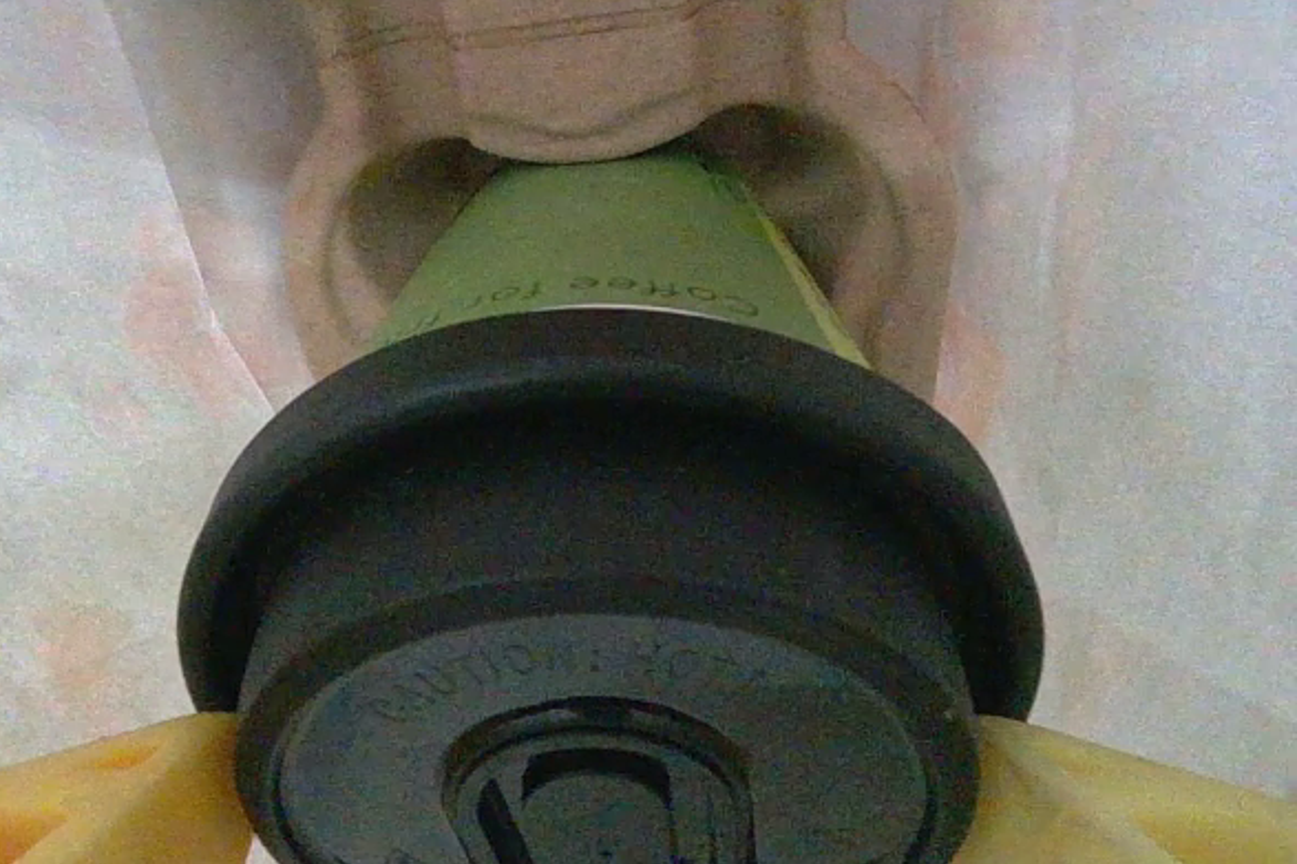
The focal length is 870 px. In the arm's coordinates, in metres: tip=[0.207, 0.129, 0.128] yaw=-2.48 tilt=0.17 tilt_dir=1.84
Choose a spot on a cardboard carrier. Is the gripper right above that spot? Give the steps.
Cardboard carrier: at (591, 51)
Spot straight below the gripper: (598, 758)
Error right in the image ≈ -0.006 m
Error up in the image ≈ 0.056 m
Image right, in the arm's axes = (cos(yaw), sin(yaw)) = (cos(-2.48), sin(-2.48)) = (-0.789, -0.614)
Image up, in the arm's axes = (-sin(yaw), cos(yaw)) = (0.614, -0.789)
Move = error right × image right + error up × image up = -0.006 × (-0.789, -0.614) + 0.056 × (0.614, -0.789) = (0.039, -0.041) m
Target = tip + move = (0.207, 0.129) + (0.039, -0.041) = (0.246, 0.088) m
Length of the move = √(0.039² + (-0.041)²) = 0.057 m
Lined up (within 0.02 m)? 0.057 ≥ 0.02, so no
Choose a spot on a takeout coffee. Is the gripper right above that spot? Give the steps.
Takeout coffee: at (613, 560)
Spot straight below the gripper: (598, 758)
Error right in the image ≈ 0.002 m
Error up in the image ≈ 0.037 m
Image right, in the arm's axes = (cos(yaw), sin(yaw)) = (cos(-2.48), sin(-2.48)) = (-0.789, -0.614)
Image up, in the arm's axes = (-sin(yaw), cos(yaw)) = (0.614, -0.789)
Move = error right × image right + error up × image up = 0.002 × (-0.789, -0.614) + 0.037 × (0.614, -0.789) = (0.021, -0.030) m
Target = tip + move = (0.207, 0.129) + (0.021, -0.030) = (0.228, 0.099) m
Length of the move = √(0.021² + (-0.030)²) = 0.037 m
Lined up (within 0.02 m)? 0.037 ≥ 0.02, so no
